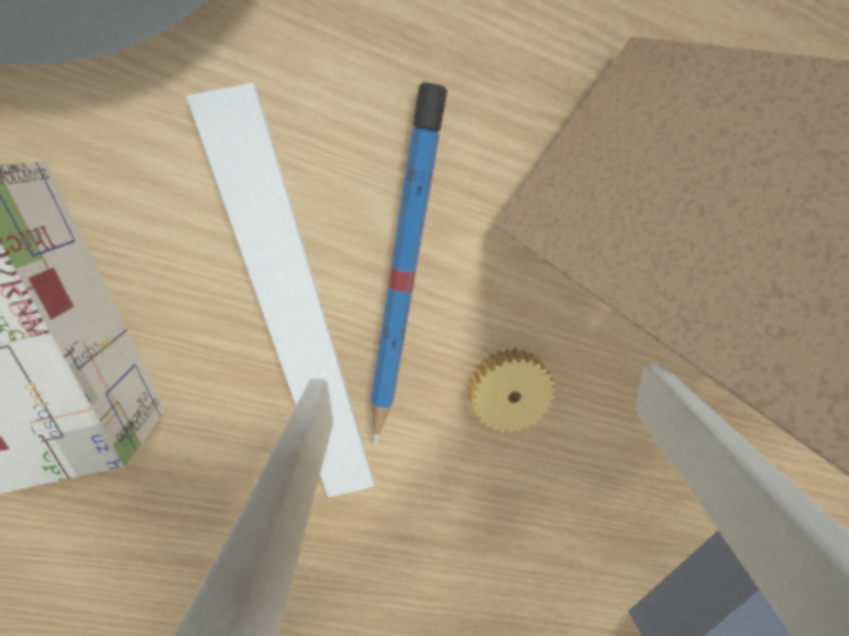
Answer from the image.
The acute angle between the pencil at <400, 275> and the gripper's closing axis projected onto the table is 78°.
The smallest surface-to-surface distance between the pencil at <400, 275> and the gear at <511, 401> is 3.1 centimetres.
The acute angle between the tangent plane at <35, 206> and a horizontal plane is 90°.
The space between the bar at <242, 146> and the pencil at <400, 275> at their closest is 0.6 centimetres.
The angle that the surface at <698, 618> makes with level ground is 90°.
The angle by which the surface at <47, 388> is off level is 0°.
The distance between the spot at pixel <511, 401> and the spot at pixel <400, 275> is 7.1 centimetres.
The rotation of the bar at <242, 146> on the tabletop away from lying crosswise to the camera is 79°.
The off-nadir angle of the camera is 23°.
